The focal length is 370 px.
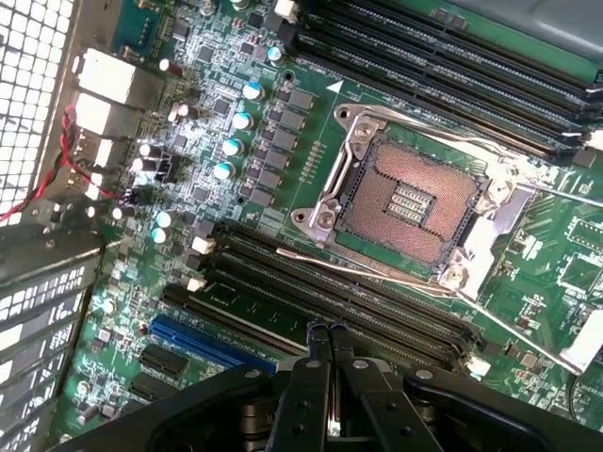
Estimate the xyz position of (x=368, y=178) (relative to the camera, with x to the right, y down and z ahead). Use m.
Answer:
(0.034, -0.026, 0.183)

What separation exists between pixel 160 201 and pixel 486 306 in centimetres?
18.1

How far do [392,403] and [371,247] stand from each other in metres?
0.112

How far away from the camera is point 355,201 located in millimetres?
186

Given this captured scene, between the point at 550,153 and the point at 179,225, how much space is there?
0.187m

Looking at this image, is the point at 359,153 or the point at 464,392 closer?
the point at 464,392

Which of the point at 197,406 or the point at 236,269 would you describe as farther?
the point at 236,269

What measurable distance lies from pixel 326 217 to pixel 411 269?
0.051 m

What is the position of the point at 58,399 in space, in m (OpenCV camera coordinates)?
(-0.152, 0.107, 0.231)

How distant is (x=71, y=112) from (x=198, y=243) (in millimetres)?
82

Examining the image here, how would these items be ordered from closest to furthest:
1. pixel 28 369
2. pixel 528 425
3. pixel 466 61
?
pixel 528 425, pixel 466 61, pixel 28 369

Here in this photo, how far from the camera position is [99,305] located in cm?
21.7

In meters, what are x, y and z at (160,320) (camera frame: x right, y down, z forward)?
(-0.078, 0.050, 0.206)

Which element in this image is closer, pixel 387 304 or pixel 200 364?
pixel 387 304

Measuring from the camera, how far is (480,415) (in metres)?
0.084

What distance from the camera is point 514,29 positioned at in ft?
0.540

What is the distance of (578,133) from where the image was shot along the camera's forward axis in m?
0.162

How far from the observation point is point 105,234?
20.8 centimetres

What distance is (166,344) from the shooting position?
0.710 feet

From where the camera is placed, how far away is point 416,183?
0.594 feet

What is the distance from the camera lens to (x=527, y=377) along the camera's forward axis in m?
0.194

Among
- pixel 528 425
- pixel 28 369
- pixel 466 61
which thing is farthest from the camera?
pixel 28 369

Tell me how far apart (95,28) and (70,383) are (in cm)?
20.3
